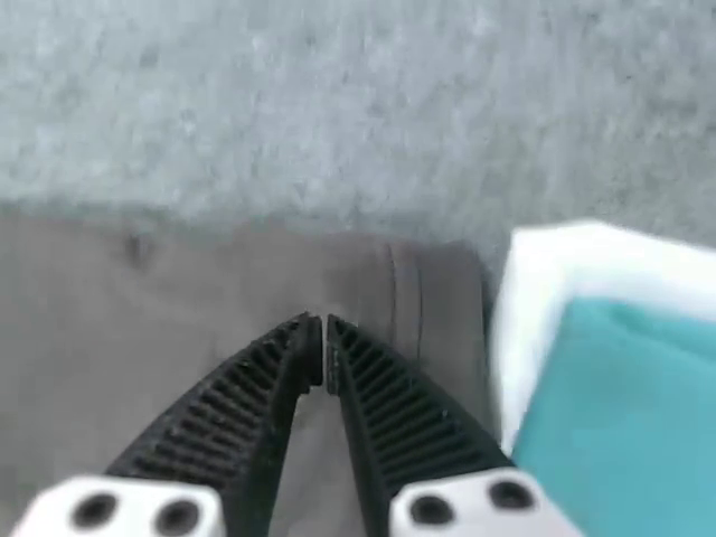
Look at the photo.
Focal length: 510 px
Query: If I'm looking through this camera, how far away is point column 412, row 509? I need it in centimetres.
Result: about 7.5 cm
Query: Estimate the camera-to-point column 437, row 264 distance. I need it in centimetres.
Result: about 15.4 cm
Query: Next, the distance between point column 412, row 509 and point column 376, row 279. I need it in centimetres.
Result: about 8.2 cm
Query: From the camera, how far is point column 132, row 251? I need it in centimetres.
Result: about 15.2 cm
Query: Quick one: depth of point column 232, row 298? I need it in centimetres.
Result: about 15.4 cm
